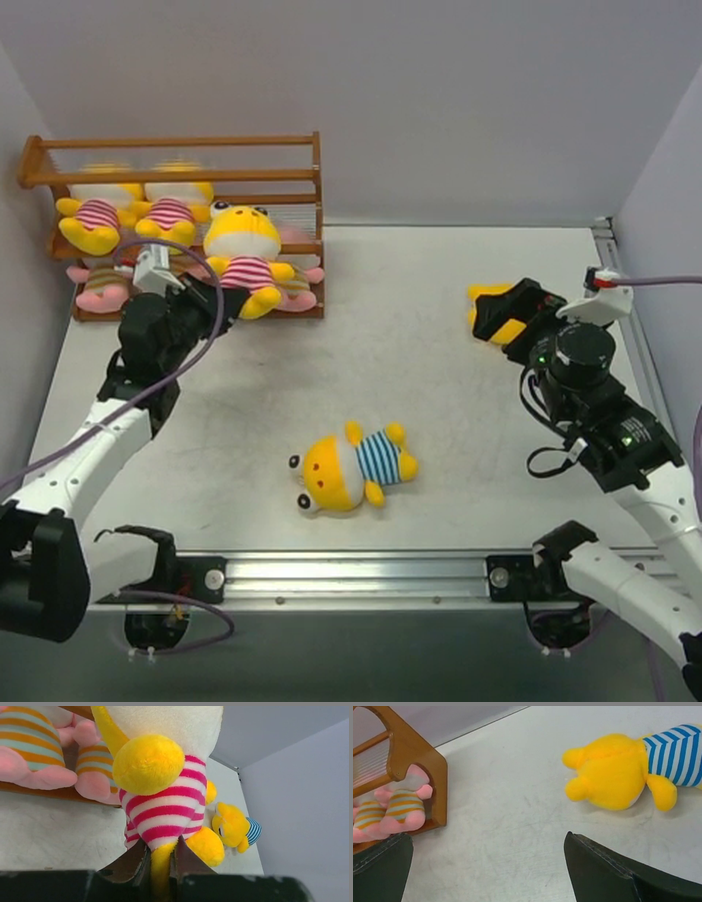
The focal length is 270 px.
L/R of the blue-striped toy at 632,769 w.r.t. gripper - Right
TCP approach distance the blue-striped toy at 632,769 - 19.2 centimeters
